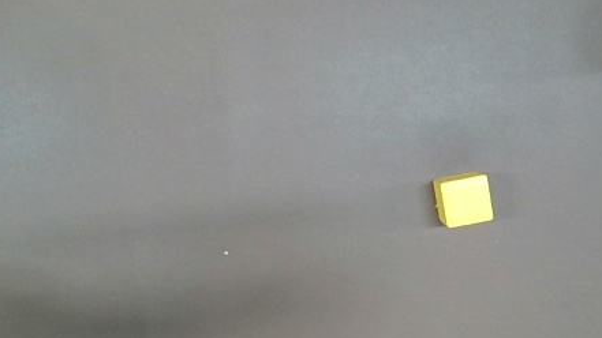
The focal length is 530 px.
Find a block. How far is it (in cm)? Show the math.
Pixel: (463, 201)
Edges: (436, 205), (491, 195)
Apparent size = √((491 - 436)² + (205 - 195)²) = 56 px
Actual size ≈ 5.7 cm
Depth = focal length × actual size / apparent size = 530 × 5.7 / 56 = 53.9 cm
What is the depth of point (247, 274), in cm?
60.7
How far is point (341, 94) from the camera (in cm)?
57.8
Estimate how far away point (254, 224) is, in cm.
59.9
